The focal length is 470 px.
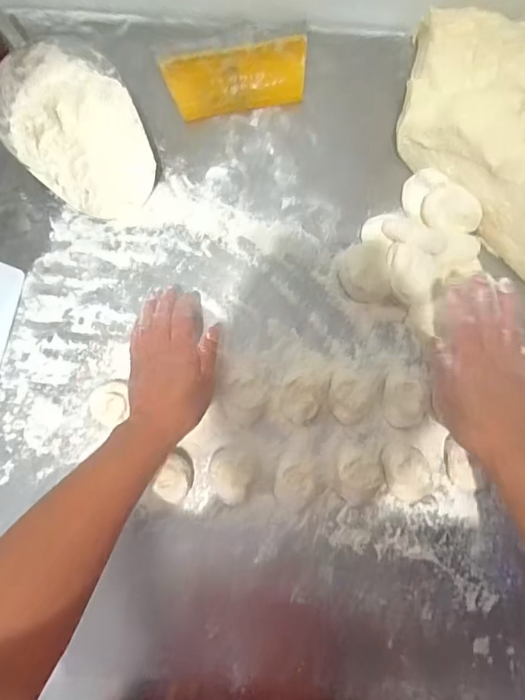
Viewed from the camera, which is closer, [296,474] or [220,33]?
[296,474]

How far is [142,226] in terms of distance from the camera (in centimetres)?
54.3

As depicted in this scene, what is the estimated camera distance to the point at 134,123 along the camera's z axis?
0.529 m

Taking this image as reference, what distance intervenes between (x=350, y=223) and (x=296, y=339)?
0.150 meters

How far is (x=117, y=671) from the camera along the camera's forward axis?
1.821 feet

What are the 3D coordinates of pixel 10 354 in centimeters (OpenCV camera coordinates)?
(-27.8, 0.5, 51.5)

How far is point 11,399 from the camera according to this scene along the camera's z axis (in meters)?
0.500

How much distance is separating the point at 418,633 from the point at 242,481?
0.733 feet

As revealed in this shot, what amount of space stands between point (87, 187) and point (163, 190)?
0.085 meters

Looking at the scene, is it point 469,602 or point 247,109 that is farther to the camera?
point 247,109

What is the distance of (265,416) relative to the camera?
493mm

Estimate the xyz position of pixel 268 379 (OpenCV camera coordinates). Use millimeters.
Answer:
(6, 32, 503)

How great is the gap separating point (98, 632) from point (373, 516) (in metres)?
0.365

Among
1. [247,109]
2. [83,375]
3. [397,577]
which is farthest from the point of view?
[247,109]

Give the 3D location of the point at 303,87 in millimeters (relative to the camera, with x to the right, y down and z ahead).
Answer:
(51, -324, 575)

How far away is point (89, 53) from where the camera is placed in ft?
1.767

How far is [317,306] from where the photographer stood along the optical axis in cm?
52.5

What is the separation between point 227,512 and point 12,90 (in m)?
0.540

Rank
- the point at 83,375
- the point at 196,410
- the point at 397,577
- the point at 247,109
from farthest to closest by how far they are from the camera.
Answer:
the point at 247,109 → the point at 83,375 → the point at 397,577 → the point at 196,410

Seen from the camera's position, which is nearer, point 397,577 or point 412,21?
point 397,577

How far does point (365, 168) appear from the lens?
0.560m

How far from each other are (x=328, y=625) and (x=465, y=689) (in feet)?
0.450

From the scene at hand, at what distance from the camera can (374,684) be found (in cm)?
43.8
